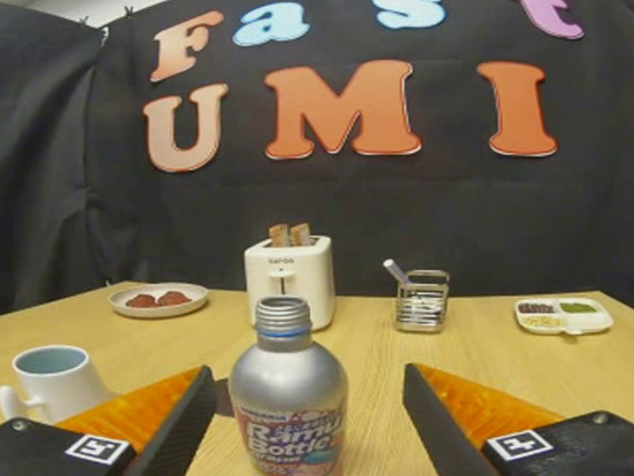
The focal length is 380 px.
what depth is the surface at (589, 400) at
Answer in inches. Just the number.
11.4
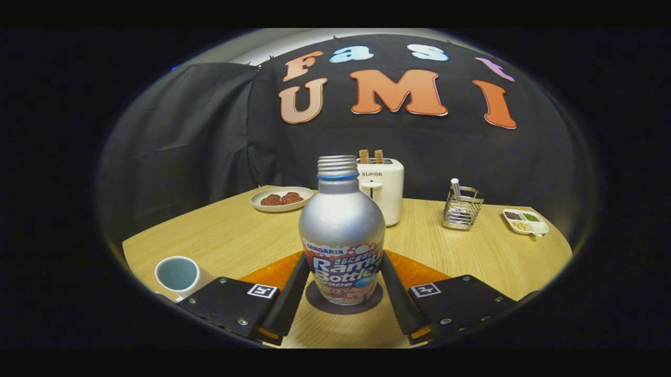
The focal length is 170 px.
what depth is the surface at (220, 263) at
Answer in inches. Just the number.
8.9
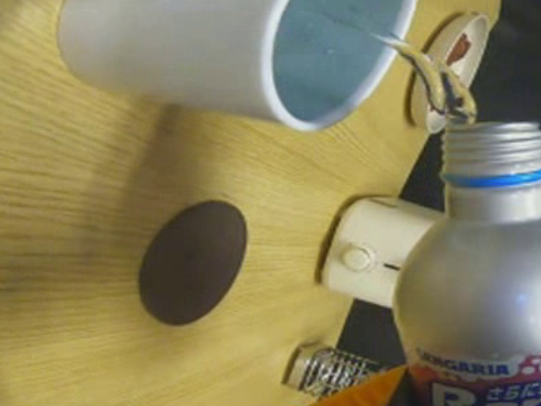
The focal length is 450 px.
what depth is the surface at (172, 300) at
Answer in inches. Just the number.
10.4
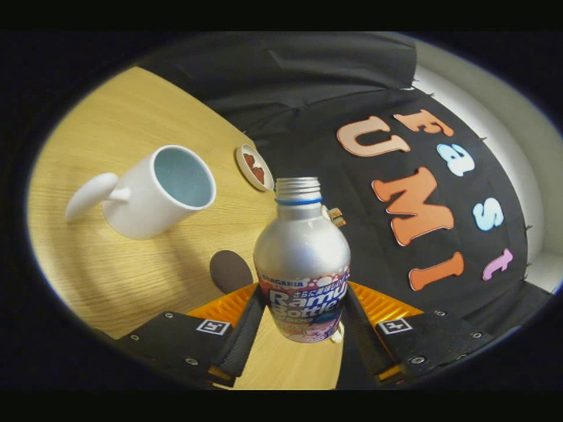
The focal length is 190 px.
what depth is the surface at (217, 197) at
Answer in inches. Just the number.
13.9
